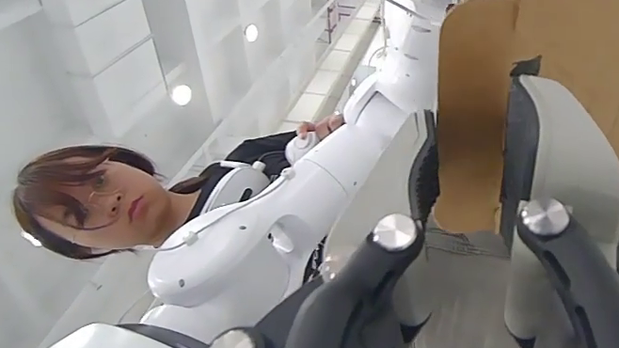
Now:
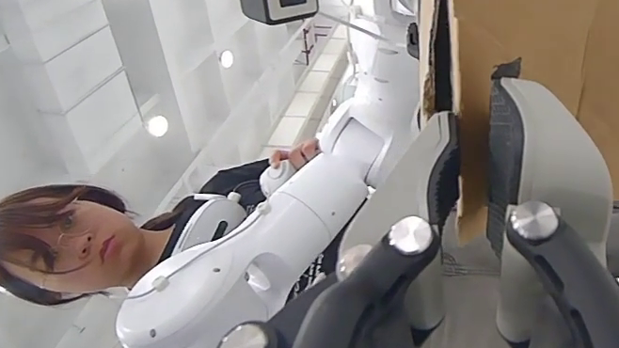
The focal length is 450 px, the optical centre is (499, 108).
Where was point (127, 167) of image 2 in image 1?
[150, 133]
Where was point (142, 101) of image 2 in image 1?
[168, 69]
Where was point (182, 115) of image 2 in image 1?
[205, 85]
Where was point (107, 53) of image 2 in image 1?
[136, 20]
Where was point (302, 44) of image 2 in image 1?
[325, 23]
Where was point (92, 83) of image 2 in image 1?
[121, 47]
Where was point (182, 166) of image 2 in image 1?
[203, 137]
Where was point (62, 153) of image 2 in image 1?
[88, 116]
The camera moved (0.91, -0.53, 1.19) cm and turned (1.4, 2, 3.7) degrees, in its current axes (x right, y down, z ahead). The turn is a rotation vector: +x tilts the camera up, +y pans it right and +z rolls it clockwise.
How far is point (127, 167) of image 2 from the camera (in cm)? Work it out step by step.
Match in image 1: (150, 133)
Lens distortion: too large to triangulate
Depth: about 376.0 cm
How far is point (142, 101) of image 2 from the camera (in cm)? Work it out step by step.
Match in image 1: (168, 69)
Lens distortion: too large to triangulate
Depth: about 399.4 cm
